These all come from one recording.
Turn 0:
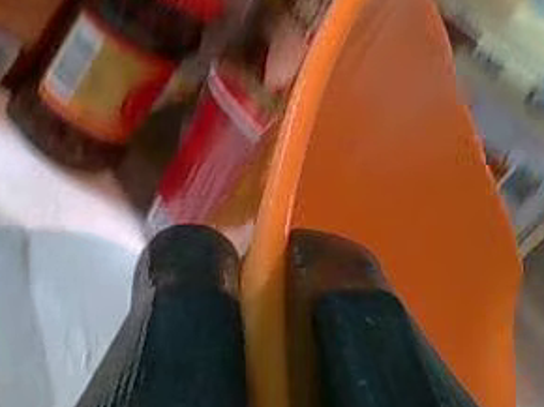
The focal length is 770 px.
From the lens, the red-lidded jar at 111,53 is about 13.6 inches away.
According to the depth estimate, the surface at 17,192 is 12.8 inches from the camera.
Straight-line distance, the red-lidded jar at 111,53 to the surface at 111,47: 0.1 inches.
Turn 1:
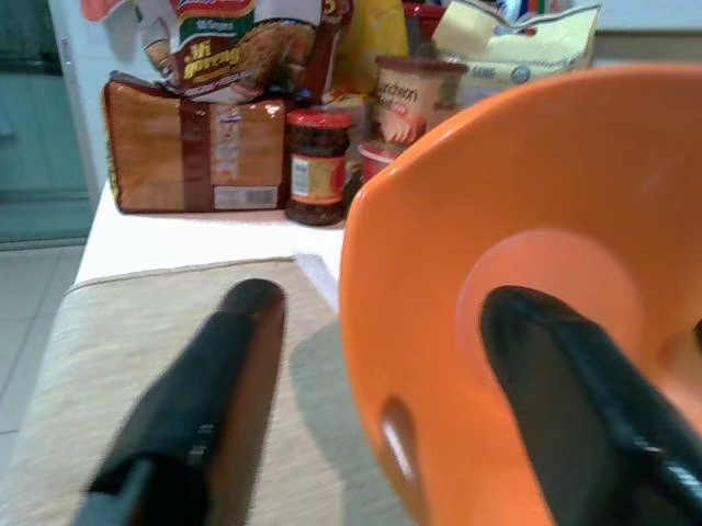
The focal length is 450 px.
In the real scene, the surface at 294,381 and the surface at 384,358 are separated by 3.7 inches, point to point.
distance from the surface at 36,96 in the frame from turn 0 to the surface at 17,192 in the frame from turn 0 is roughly 2.3 inches
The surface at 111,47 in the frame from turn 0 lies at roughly 13.6 inches from the camera.
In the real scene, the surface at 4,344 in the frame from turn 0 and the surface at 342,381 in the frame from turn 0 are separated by 8.1 inches, point to point.
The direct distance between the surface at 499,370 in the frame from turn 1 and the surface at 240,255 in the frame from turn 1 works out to 12.6 inches.
